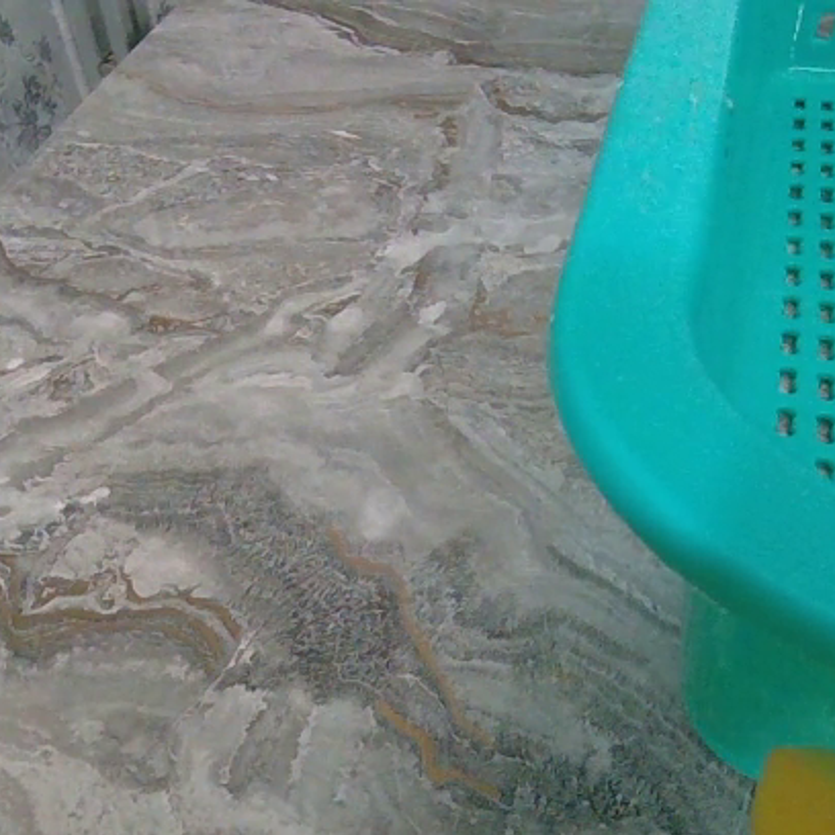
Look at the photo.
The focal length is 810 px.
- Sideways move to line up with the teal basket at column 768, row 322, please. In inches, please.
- Something like 4.5 in to the right.
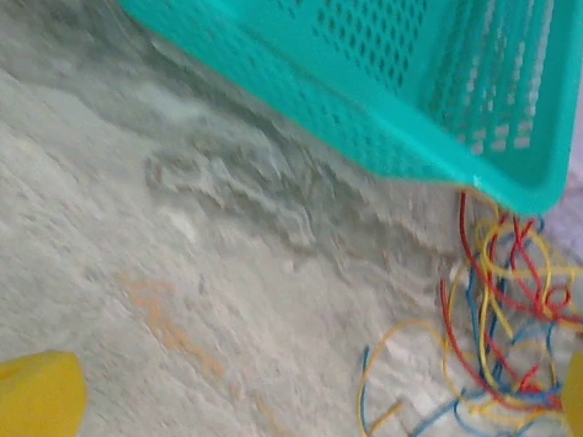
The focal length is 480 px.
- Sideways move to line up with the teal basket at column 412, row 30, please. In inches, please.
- Something like 2.6 in to the right.
